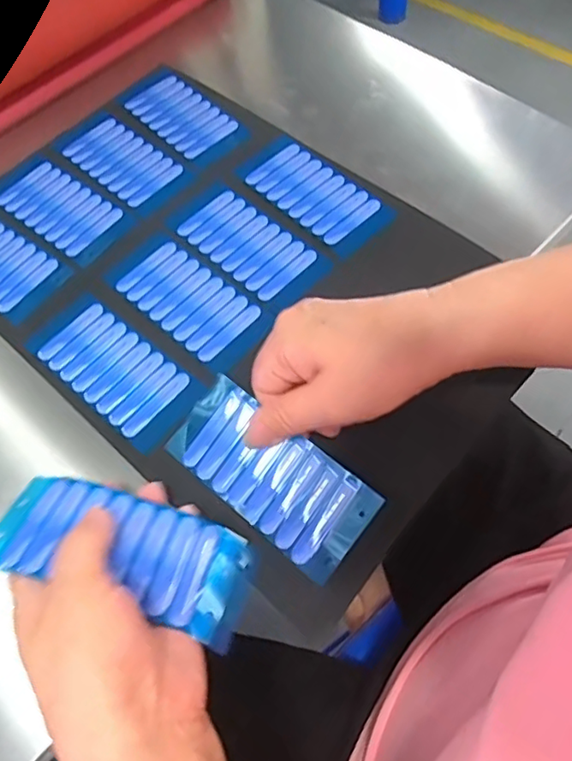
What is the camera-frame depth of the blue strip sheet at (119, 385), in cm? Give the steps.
Edges: (53, 324), (178, 426)
Actual size across the line of sight ≈ 10.2 cm
Size in the image = √((178 - 53)² + (426 - 324)²) = 161 px
Focal length ≈ 580 px
Depth = focal length × actual size / size in the image = 580 × 10.2 / 161 = 36.7 cm
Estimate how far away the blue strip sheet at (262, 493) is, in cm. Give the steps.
Edges: (188, 415), (354, 544)
Actual size across the line of sight ≈ 11.5 cm
Size in the image = √((354 - 188)² + (544 - 415)²) = 210 px
Depth = focal length × actual size / size in the image = 580 × 11.5 / 210 = 31.8 cm
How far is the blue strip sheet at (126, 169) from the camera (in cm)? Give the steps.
Edges: (81, 126), (170, 195)
Actual size across the line of sight ≈ 8.7 cm
Size in the image = √((170 - 81)² + (195 - 126)²) = 113 px
Depth = focal length × actual size / size in the image = 580 × 8.7 / 113 = 44.7 cm
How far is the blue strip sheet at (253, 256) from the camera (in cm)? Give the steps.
Edges: (196, 210), (308, 290)
Actual size across the line of sight ≈ 9.7 cm
Size in the image = √((308 - 196)² + (290 - 210)²) = 138 px
Depth = focal length × actual size / size in the image = 580 × 9.7 / 138 = 40.8 cm
